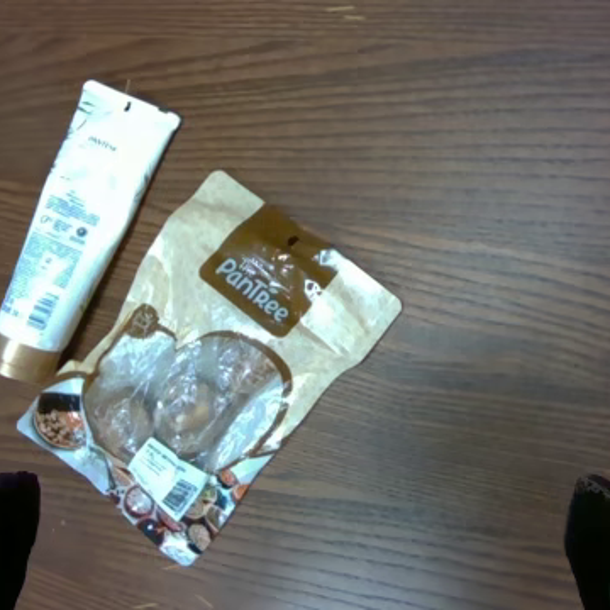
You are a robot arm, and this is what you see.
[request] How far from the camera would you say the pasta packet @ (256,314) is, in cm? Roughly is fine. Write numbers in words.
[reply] Thirty-five centimetres.
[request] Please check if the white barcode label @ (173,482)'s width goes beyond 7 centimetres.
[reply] No.
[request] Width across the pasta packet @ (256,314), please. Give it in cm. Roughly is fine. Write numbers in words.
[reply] Fifteen centimetres.
